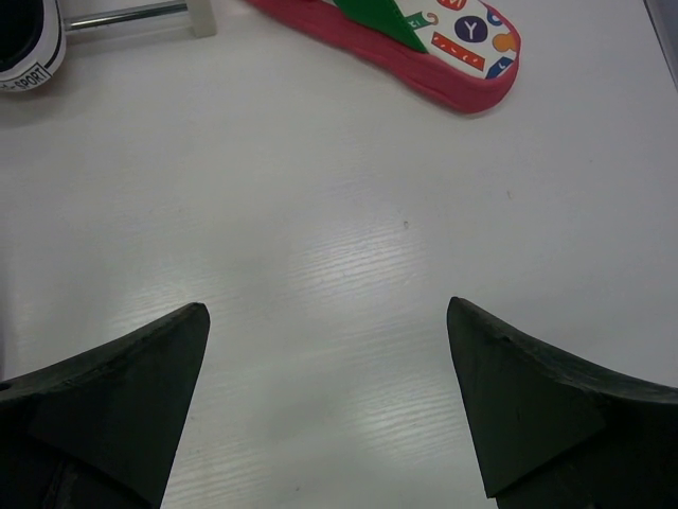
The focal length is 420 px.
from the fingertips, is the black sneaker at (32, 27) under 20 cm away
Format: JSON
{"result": false}

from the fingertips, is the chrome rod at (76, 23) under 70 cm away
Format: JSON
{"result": true}

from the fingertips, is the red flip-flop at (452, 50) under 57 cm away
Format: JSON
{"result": true}

